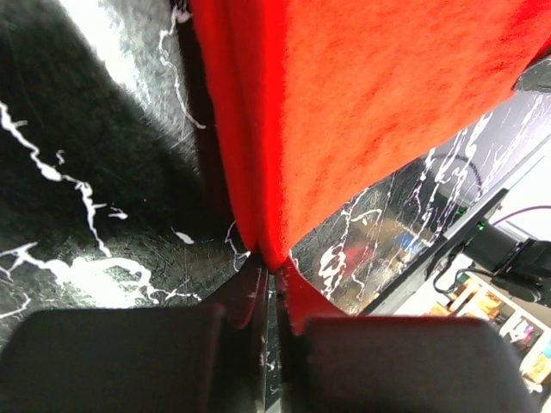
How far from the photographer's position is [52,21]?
0.199 feet

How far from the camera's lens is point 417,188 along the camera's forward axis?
0.258 meters

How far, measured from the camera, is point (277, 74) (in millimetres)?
91

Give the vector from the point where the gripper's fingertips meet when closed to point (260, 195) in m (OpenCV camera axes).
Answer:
(-0.004, -0.024, -0.034)

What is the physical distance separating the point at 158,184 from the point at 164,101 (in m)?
0.025

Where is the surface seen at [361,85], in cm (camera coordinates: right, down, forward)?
(3.0, -4.5, 12.1)

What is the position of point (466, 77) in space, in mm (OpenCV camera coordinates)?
(97, -68, 170)

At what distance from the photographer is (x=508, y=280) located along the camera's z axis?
0.470 metres

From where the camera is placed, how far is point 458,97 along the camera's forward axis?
18.0 cm

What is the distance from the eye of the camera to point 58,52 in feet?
0.210

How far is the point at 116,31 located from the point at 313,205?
101mm

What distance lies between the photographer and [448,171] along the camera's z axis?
28.8cm

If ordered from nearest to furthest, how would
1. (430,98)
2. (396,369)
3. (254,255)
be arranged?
(396,369) → (254,255) → (430,98)

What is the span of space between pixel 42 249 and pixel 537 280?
0.552 meters

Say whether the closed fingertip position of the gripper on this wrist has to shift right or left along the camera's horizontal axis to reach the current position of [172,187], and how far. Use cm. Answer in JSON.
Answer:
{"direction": "left", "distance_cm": 3.0}

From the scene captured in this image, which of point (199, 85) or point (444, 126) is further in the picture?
point (444, 126)

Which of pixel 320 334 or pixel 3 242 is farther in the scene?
pixel 3 242

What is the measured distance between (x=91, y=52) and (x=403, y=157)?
0.163 m

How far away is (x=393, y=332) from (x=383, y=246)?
271 mm

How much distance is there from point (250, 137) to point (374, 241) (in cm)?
19.0

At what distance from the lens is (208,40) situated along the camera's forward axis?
0.079 m

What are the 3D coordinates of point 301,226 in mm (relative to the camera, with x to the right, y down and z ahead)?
(11, 8, 151)

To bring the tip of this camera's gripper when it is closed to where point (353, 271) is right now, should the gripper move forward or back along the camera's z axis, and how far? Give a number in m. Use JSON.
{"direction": "forward", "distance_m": 0.126}

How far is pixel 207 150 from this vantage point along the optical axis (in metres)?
0.102

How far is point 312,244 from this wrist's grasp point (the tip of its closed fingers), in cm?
4.9

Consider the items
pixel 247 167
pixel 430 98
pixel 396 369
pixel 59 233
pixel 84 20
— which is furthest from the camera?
pixel 430 98

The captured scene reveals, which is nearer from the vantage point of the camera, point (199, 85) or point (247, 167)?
point (199, 85)
